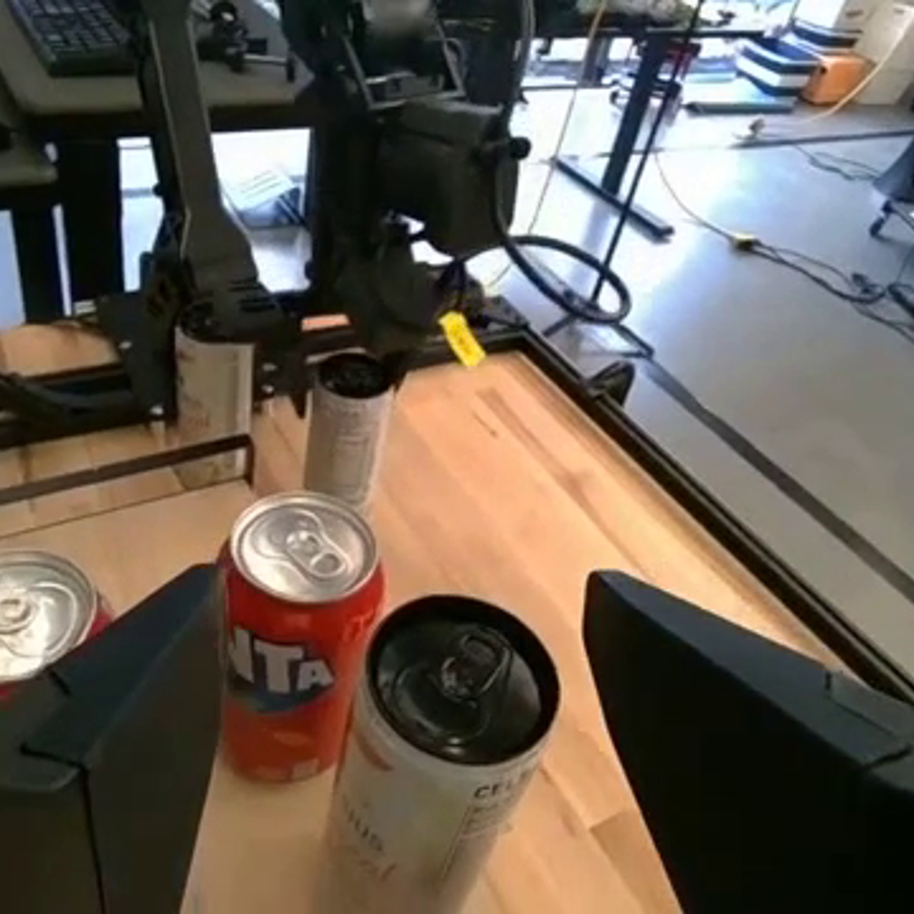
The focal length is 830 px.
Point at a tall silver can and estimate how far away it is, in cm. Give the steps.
Location: (349, 420)
Endpoints: (310, 420), (384, 436)
Size in pixels = √((384 - 310)² + (436 - 420)²) = 76 px
Physical size ≈ 5.5 cm
Depth = focal length · physical size / size in pixels = 830 · 5.5 / 76 = 60.1 cm
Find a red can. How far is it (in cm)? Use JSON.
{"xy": [16, 608], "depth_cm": 26.7}
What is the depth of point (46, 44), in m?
1.02
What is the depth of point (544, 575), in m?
0.67
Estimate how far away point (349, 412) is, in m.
0.57
